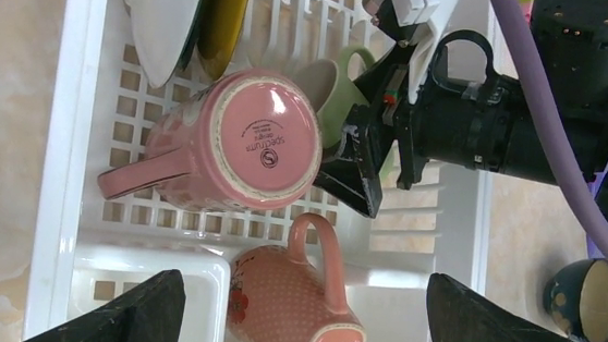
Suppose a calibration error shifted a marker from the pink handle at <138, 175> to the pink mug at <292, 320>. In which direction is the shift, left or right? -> Right
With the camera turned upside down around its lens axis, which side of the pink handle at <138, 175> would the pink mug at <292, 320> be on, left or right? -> Left
